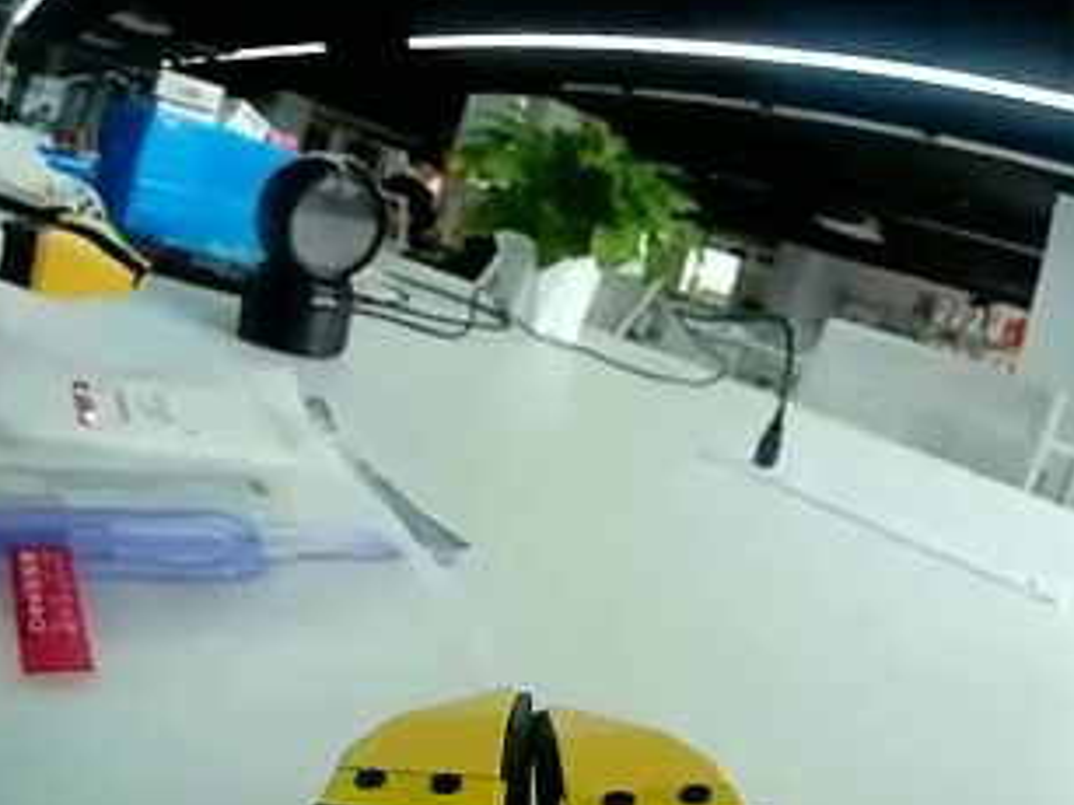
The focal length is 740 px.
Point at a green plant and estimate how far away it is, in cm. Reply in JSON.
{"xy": [571, 194], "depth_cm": 96.8}
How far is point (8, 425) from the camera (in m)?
0.180
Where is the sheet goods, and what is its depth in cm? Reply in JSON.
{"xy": [117, 477], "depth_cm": 19.0}
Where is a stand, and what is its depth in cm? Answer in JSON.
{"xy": [316, 253], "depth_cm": 46.9}
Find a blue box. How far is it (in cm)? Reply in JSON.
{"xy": [180, 176], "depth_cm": 70.5}
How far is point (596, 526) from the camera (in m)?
0.328
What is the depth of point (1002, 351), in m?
4.730
